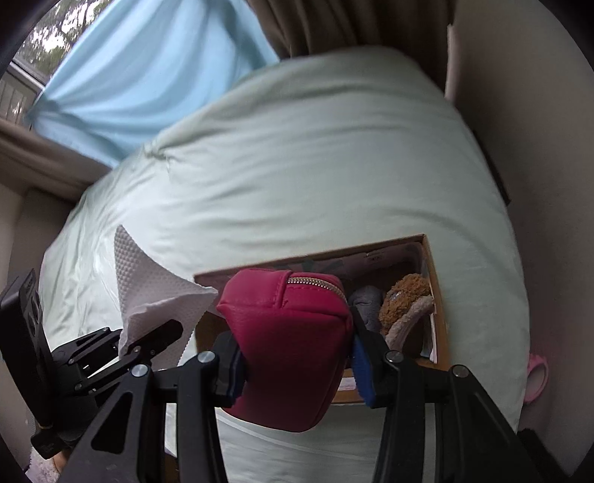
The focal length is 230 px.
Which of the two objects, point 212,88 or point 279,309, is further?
point 212,88

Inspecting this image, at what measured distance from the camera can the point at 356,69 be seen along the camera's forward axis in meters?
0.390

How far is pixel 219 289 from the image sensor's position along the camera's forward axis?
12.53 inches

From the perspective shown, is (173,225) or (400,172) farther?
(173,225)

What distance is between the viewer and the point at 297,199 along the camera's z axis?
0.374 meters

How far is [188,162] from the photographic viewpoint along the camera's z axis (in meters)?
0.525

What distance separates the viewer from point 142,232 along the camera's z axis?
0.522 metres

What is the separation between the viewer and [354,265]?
26.2cm

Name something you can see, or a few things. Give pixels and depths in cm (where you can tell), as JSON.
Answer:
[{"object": "pink slipper", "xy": [536, 377]}, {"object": "red zippered pouch", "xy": [290, 336], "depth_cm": 8.3}, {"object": "beige wall", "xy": [541, 129]}, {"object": "open cardboard box", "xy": [434, 283], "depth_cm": 18.9}, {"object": "pale green cover", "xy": [316, 155], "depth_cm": 38.4}, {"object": "brown plush toy", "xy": [404, 298], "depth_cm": 19.8}]

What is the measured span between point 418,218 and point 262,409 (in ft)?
1.000

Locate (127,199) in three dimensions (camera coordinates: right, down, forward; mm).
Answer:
(-572, -151, 614)

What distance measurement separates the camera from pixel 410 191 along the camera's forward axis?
1.016ft

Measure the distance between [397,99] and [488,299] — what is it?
1.253ft

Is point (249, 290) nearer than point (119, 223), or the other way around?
point (249, 290)

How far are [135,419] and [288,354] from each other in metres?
0.062

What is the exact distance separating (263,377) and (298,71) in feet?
1.863

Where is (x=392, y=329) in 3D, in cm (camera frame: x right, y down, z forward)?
(9.4, 8.4, 19.9)

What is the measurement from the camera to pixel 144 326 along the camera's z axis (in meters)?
0.120
